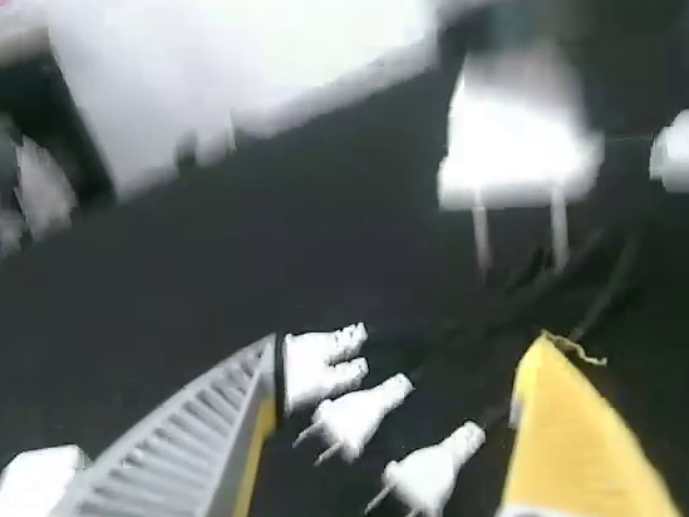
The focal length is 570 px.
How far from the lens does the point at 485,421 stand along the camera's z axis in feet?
0.846

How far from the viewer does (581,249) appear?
0.341m

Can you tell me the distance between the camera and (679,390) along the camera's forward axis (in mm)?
252

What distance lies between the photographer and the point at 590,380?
26.4cm

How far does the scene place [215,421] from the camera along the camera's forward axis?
99mm

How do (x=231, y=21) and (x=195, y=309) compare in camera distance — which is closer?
(x=195, y=309)

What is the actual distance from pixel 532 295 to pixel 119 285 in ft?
0.912

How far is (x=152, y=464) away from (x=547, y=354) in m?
0.080

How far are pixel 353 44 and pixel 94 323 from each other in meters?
1.113

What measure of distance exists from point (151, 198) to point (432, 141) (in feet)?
0.838

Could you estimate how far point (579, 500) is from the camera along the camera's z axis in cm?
8.3

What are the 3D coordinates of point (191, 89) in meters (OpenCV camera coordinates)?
(-0.353, -0.388, 1.302)

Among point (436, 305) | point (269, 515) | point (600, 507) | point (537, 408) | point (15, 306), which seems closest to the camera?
point (600, 507)

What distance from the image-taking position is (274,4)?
49.22 inches

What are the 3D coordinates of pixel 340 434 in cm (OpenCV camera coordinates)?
(-0.2, 8.3, 26.5)

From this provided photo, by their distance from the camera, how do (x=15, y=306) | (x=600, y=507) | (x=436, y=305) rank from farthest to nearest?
(x=15, y=306)
(x=436, y=305)
(x=600, y=507)

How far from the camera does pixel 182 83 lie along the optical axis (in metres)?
1.290

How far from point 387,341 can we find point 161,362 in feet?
0.437

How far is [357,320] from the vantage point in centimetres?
32.7

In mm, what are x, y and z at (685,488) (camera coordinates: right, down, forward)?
(128, 86, 216)

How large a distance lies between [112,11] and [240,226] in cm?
97.9

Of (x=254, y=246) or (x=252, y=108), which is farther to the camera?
(x=252, y=108)

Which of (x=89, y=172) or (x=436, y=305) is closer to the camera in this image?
(x=436, y=305)
